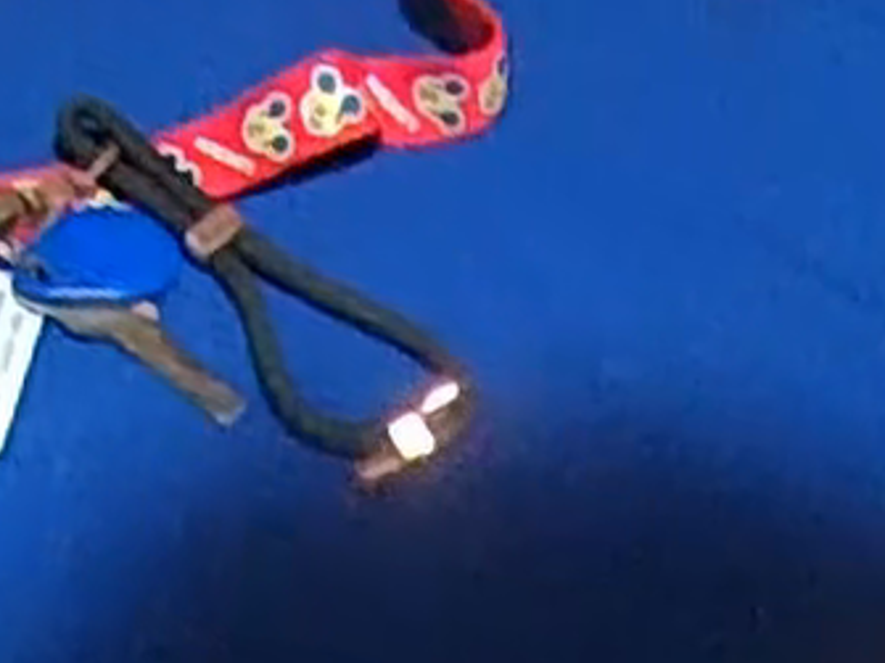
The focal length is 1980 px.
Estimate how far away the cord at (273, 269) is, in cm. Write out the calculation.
Endpoints: (55, 149), (453, 434)
Physical size ≈ 10.9 cm
Apparent size = √((453 − 55)² + (434 − 149)²) = 490 px
Depth = focal length × physical size / apparent size = 1980 × 10.9 / 490 = 44.0 cm
